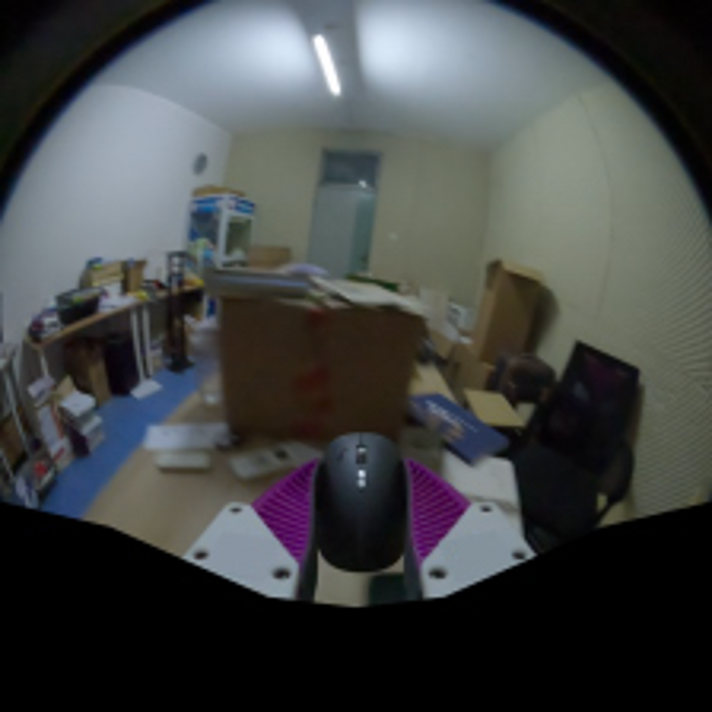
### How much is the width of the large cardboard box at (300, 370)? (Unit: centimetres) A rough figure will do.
39 centimetres

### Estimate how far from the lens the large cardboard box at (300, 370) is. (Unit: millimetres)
537 millimetres

